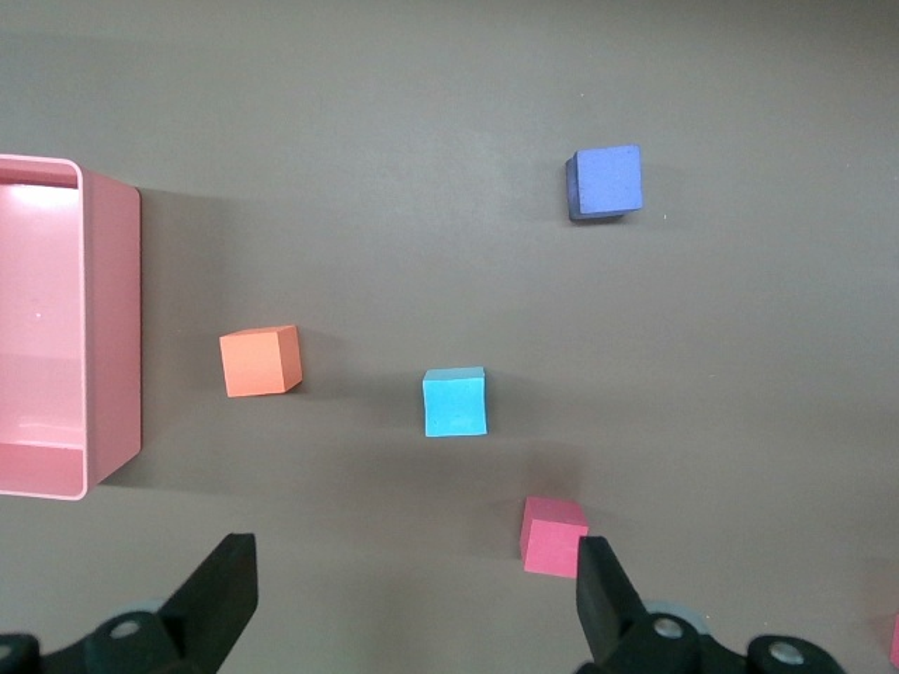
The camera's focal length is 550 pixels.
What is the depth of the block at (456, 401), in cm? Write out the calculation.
Real size ≈ 5.9 cm
Edges: (425, 402), (485, 401)
Size in pixels = √((485 − 425)² + (402 − 401)²) = 60 px
Depth = focal length × real size / size in pixels = 550 × 5.9 / 60 = 54.1 cm
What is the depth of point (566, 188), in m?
0.57
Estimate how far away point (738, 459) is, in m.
0.60
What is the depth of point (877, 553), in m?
0.61
